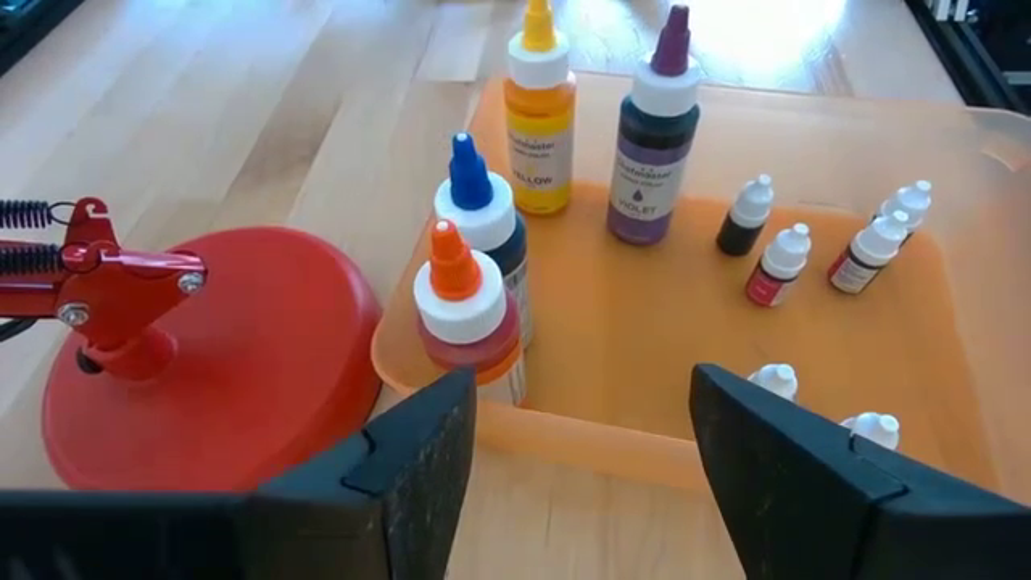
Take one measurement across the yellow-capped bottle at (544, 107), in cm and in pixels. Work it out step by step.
Real size: about 3.2 cm
Edges: (506, 107), (574, 107)
Size in pixels = 574 - 506 = 68 px
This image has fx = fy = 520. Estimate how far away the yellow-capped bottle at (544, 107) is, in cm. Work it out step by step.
Depth = focal length * real size / size in pixels = 520 * 3.2 / 68 = 24.5 cm
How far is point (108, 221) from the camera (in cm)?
19.1
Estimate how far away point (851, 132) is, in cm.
26.0
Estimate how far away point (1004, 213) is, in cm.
23.9
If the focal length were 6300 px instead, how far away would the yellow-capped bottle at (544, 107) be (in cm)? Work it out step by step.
Depth = focal length * real size / size in pixels = 6300 * 3.2 / 68 = 296.5 cm
